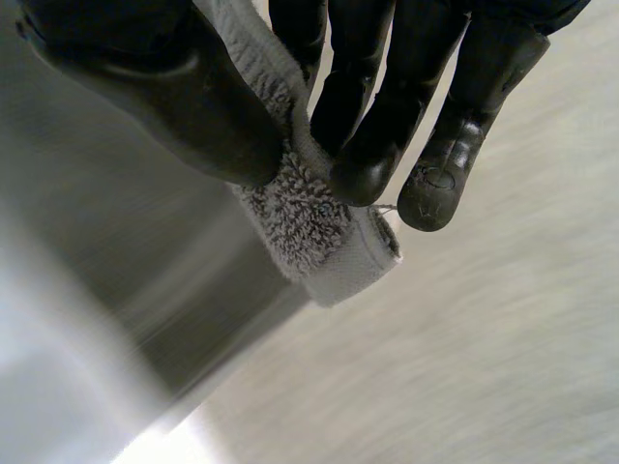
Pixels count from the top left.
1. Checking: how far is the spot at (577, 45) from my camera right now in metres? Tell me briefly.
It's about 0.553m away.
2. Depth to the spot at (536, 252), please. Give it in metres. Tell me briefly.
It's 0.564m away.
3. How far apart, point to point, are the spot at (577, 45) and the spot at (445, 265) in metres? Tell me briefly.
The distance is about 0.375m.
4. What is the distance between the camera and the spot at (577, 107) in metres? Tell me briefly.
Looks like 0.553m.
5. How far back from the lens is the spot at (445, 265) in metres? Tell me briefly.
I'd say 0.583m.
